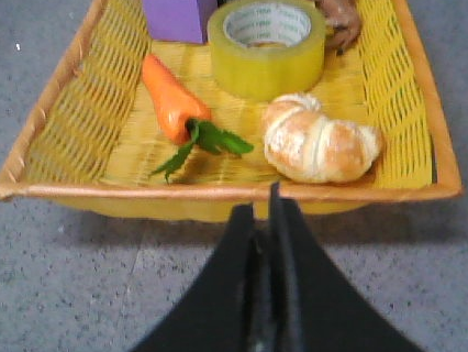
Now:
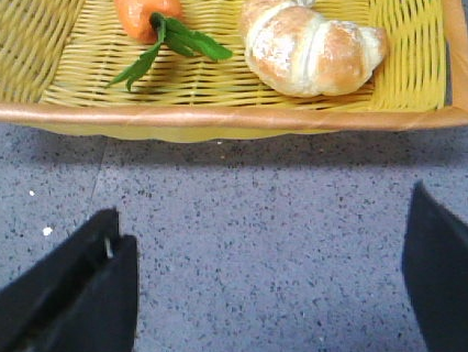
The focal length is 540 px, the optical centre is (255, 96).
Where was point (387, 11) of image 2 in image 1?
[382, 116]
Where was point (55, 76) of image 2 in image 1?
[105, 171]
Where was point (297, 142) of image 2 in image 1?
[310, 224]
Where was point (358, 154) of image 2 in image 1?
[364, 235]
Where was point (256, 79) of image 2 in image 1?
[273, 171]
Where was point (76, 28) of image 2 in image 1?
[122, 134]
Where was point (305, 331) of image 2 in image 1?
out of view
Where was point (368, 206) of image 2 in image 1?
[375, 278]
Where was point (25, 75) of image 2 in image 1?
[82, 169]
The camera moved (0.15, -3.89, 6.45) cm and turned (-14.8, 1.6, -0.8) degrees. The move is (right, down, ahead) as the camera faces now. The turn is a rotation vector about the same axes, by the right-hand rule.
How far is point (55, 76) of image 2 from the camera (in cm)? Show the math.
In image 1: (105, 171)
Lens distortion: small
With the camera's turn undone = (105, 171) rotated by (14.8, -1.6, 0.8) degrees = (89, 29)
Disparity in y = 29 - 76 = -47 px
Pixels from centre = 29 - 96 = -67 px
Depth = (focal length * move down - pixels from centre * move ahead) / disparity = (540 * (-3.89) - (-67) * 6.45) / (-47) = (-2100.6 - (-432.15)) / (-47) = -1668.45 / (-47) = 35.5 cm
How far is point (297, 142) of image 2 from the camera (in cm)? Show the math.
In image 1: (310, 224)
Lens distortion: small
With the camera's turn undone = (310, 224) rotated by (14.8, -1.6, 0.8) degrees = (293, 83)
Disparity in y = 83 - 142 = -59 px
Pixels from centre = 83 - 96 = -13 px
Depth = (focal length * move down - pixels from centre * move ahead) / disparity = (540 * (-3.89) - (-13) * 6.45) / (-59) = (-2100.6 - (-83.85)) / (-59) = -2016.75 / (-59) = 34.2 cm
